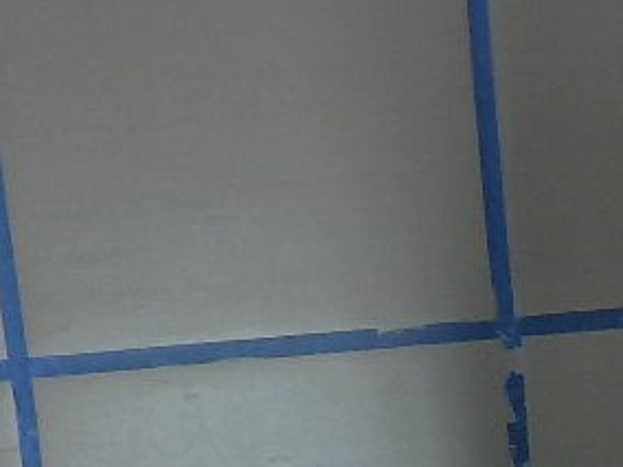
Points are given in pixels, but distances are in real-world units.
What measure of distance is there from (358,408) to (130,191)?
151mm

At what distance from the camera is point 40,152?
50.1cm

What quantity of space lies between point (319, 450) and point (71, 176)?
0.18m

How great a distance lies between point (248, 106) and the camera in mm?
494

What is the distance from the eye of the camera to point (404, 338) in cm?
48.7

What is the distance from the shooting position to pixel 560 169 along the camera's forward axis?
0.48 metres

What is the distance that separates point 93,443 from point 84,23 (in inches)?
7.91

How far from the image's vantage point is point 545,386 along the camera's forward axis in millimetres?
482

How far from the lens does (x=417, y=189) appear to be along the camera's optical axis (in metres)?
0.49

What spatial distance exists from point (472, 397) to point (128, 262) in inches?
7.03

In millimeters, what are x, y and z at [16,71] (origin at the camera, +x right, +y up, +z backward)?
(-138, 75, -502)

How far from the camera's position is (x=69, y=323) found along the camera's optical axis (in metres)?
0.50

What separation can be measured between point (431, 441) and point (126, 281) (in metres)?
0.17

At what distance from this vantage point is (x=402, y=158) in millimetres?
488

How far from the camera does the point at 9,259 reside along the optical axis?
1.649ft

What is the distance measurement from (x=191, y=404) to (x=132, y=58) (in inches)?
6.57

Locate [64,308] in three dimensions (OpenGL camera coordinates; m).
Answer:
(-0.119, -0.037, -0.500)

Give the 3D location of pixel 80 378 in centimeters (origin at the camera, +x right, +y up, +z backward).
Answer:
(-11.2, -7.1, -50.0)
